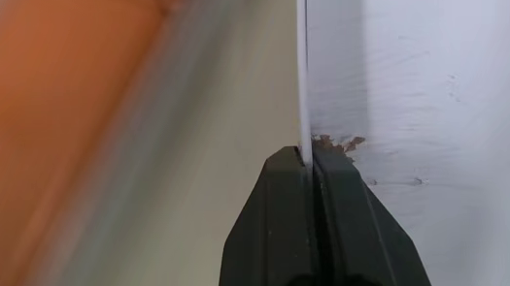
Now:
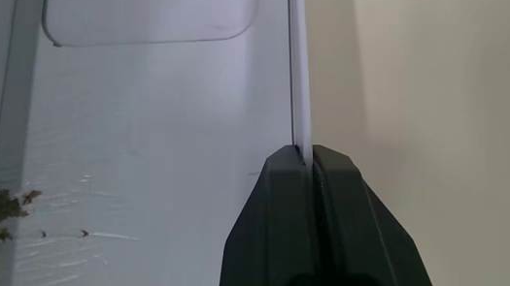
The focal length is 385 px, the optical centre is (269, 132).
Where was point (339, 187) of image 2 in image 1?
on the gripper
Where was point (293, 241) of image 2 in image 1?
on the gripper
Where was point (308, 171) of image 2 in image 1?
on the gripper
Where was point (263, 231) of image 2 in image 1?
on the gripper
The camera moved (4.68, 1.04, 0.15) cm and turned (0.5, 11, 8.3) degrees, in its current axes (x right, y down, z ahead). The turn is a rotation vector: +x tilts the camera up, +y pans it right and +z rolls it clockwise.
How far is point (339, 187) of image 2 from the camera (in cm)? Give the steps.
Same point in image 1: it moves with the camera, so can't triangulate
Depth ≈ 7.0 cm
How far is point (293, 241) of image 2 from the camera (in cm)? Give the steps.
Same point in image 1: it moves with the camera, so can't triangulate
Depth ≈ 6.2 cm
